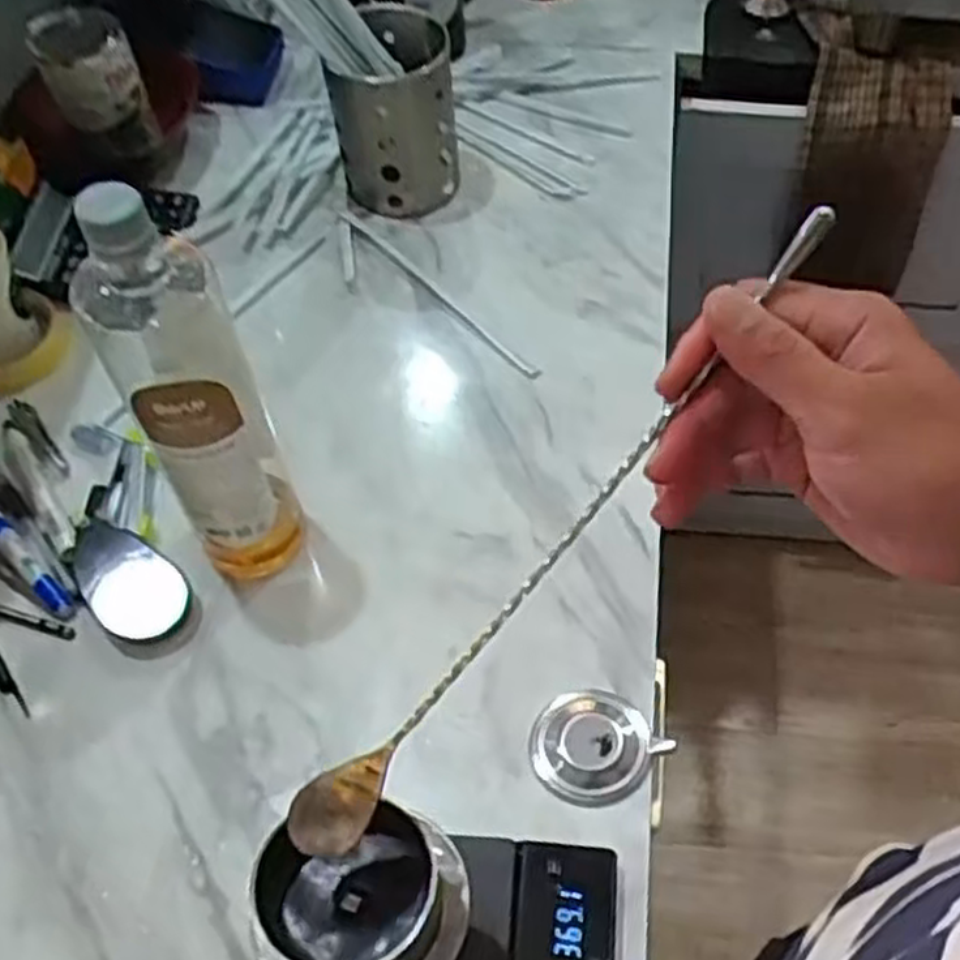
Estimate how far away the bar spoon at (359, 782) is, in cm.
36.8
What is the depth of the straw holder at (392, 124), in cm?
84.8
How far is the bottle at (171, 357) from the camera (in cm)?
57.5
